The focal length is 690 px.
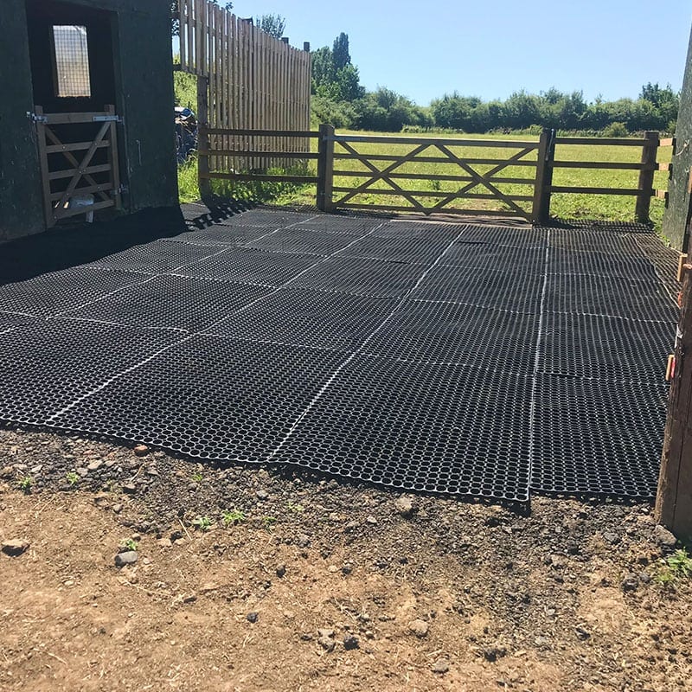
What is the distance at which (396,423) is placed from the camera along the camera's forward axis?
12.1ft

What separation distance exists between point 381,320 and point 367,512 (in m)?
2.82

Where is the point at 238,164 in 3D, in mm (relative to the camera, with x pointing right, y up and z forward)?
(-2160, 3634, 13875)

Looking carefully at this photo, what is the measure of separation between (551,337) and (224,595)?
3524 mm

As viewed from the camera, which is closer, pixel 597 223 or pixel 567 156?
pixel 597 223

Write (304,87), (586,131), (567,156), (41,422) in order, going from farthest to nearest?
(586,131), (567,156), (304,87), (41,422)

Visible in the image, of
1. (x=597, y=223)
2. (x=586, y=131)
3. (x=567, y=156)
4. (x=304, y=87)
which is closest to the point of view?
(x=597, y=223)

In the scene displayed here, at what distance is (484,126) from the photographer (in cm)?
6506

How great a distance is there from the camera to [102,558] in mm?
2625

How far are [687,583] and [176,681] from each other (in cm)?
182

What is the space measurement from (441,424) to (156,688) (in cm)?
206

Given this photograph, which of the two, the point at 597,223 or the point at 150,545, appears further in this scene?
the point at 597,223

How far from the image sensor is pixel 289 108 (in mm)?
16797

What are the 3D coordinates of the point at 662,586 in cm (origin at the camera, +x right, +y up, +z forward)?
(115, -87, 252)

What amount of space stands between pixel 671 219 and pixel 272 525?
8.31 metres

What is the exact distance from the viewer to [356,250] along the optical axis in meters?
8.39

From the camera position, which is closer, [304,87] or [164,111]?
[164,111]

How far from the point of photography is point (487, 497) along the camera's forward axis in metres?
3.04

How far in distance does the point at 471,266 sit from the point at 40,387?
16.3 feet

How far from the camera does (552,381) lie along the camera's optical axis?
432cm

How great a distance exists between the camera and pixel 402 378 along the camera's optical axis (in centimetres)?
433

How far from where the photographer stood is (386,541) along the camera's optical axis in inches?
109

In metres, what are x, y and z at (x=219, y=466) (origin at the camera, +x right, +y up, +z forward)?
(-0.60, -0.57, 3.26)
